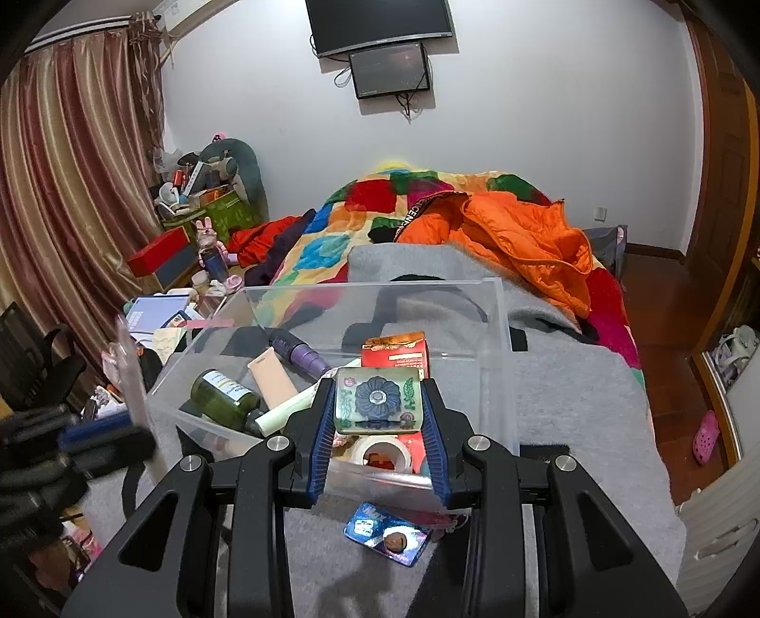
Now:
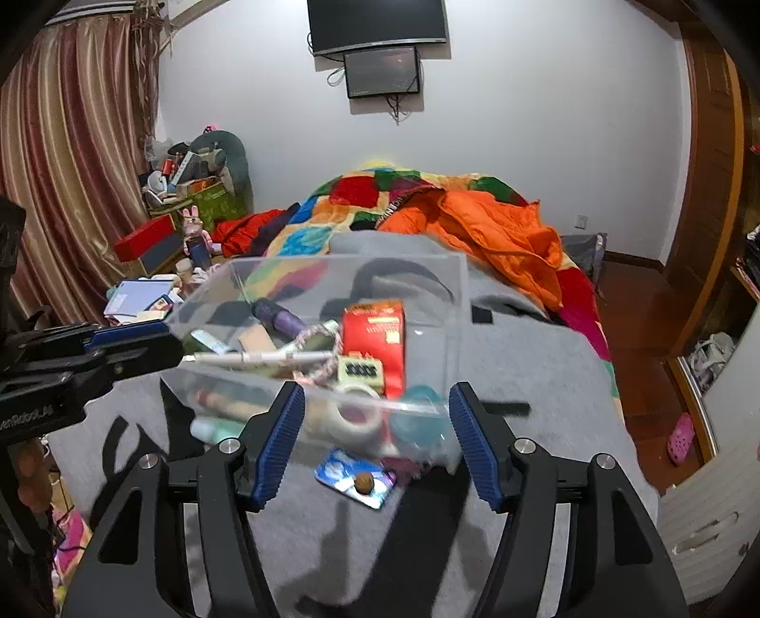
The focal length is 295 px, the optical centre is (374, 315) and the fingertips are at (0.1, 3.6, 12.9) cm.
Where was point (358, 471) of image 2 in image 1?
[389, 528]
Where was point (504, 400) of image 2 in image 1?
[543, 443]
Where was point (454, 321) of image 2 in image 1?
[489, 351]
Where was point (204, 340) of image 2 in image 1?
[218, 384]
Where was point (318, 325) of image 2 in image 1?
[338, 362]
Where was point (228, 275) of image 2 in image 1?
[239, 304]
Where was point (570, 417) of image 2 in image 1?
[609, 457]
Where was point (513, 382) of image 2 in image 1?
[552, 421]
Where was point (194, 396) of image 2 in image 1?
[212, 441]
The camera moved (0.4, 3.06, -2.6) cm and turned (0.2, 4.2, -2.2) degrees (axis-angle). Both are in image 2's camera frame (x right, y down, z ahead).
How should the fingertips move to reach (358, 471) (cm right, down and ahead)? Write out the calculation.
Same point in image 1: (389, 528)
Lens distortion: too large to triangulate
Estimated depth: about 17.3 cm
Right of the camera: about -1.1 cm
Down from the camera: about 10.1 cm
Offset = (right, down, depth) - fingertips = (-1.1, 10.1, 17.3) - (0.1, 3.6, 12.9) = (-1.2, 6.5, 4.4) cm
If I closed now, would that point be between the fingertips? no
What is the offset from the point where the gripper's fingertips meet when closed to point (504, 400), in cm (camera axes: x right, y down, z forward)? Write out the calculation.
Same point in image 1: (543, 443)
Lens distortion: too large to triangulate
Estimated depth: about 20.4 cm
Right of the camera: about 10.0 cm
Down from the camera: about 6.5 cm
Offset = (right, down, depth) - fingertips = (10.0, 6.5, 20.4) - (0.1, 3.6, 12.9) = (9.9, 2.9, 7.5) cm
If I closed now, would that point be between the fingertips? no
